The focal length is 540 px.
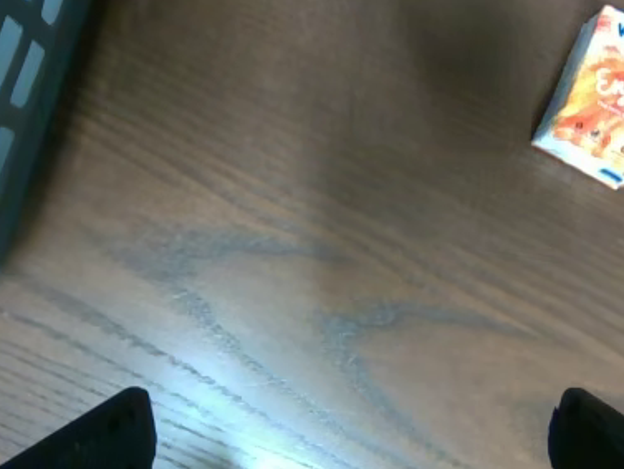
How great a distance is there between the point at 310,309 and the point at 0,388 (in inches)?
5.89

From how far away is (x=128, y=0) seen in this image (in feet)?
0.901

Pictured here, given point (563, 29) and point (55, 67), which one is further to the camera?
point (563, 29)

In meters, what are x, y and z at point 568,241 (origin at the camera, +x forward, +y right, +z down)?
(0.264, 0.131, 0.003)

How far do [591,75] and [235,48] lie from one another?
173 millimetres

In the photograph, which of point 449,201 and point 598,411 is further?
point 449,201

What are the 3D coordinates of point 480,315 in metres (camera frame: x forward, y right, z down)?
(0.262, 0.084, 0.040)

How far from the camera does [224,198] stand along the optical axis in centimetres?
26.7

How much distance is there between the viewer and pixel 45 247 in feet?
0.874

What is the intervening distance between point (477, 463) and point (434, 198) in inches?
5.19

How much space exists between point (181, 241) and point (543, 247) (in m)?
0.180

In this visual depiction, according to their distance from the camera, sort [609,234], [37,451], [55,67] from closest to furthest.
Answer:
[37,451], [55,67], [609,234]

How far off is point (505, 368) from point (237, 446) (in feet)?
0.445

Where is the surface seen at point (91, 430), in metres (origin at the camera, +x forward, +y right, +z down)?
(0.079, -0.031, 0.028)

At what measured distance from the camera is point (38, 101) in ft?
0.783

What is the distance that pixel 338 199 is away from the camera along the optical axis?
10.50 inches

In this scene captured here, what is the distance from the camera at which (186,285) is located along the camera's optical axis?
265mm

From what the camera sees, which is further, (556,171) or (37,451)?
(556,171)

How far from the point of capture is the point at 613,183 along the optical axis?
0.254m

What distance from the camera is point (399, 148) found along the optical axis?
0.268 meters

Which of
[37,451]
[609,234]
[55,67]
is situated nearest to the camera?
[37,451]

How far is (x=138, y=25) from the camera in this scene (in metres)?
0.274

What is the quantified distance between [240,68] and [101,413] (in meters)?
0.218
